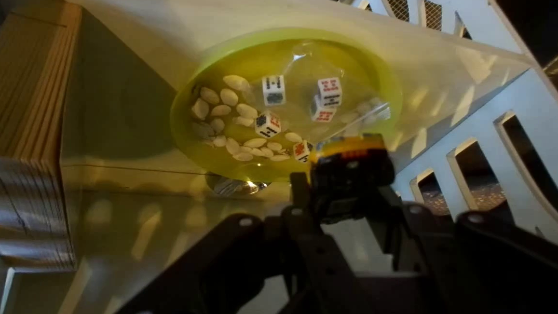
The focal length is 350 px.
Less than 10 cm from the camera: is that where pixel (3, 97) is? Answer: No
Which of pixel (376, 141) and pixel (498, 57) is at the front, depth-wise? Answer: Pixel (376, 141)
Which object lies further away from the lens, pixel (38, 1) or pixel (362, 117)? Answer: Pixel (362, 117)
In this image, is pixel (24, 291) over 50 cm away from the camera? Answer: No
Could you check if pixel (12, 68) is closer to the camera than 40 cm? Answer: Yes
